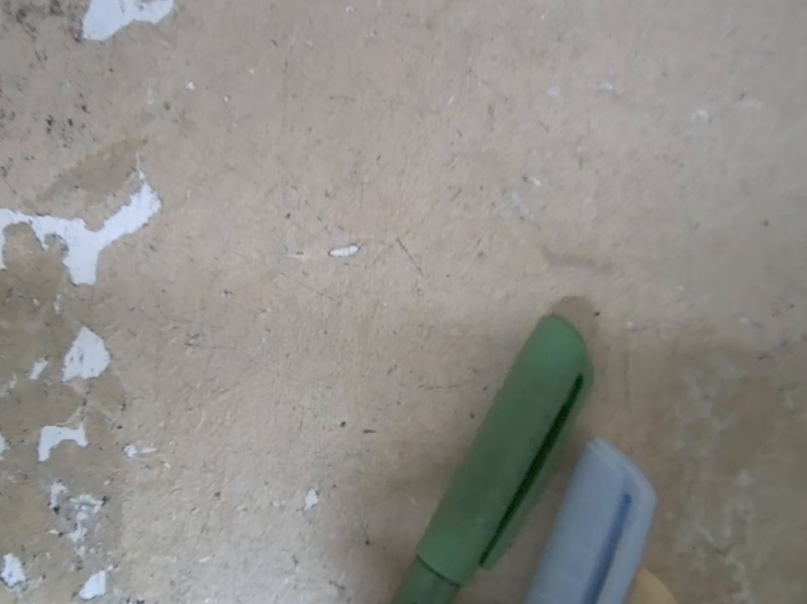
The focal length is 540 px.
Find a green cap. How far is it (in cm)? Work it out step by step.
Position in the image: (519, 441)
Endpoints: (447, 579), (577, 331)
Span in pixels = sqrt((577 - 447)**2 + (579 - 331)**2) = 280 px
Physical span ~ 5.8 cm
Depth = focal length * physical span / span in pixels = 540 * 5.8 / 280 = 11.2 cm
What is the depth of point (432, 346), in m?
0.131
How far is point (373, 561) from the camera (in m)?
0.131
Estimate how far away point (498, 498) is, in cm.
11.6
